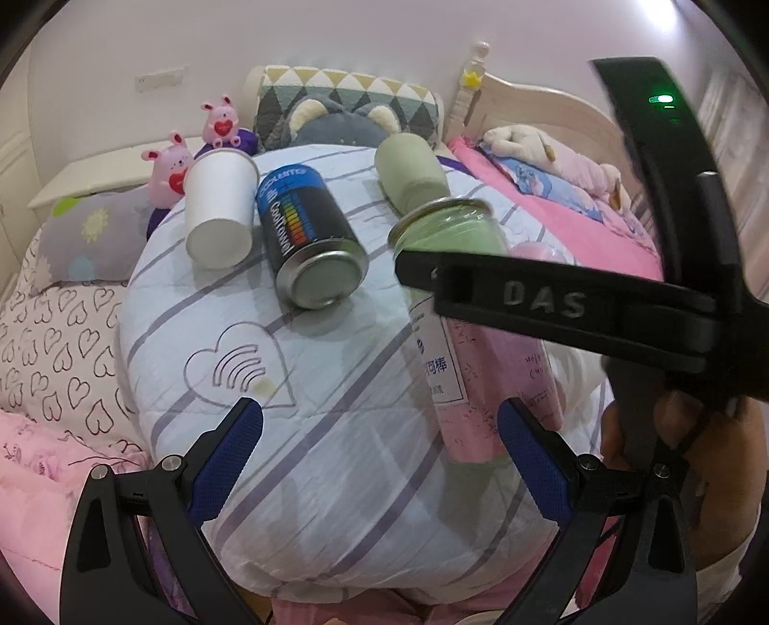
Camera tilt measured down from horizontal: 47°
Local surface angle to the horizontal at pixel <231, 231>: 90°
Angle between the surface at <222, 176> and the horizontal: 17°
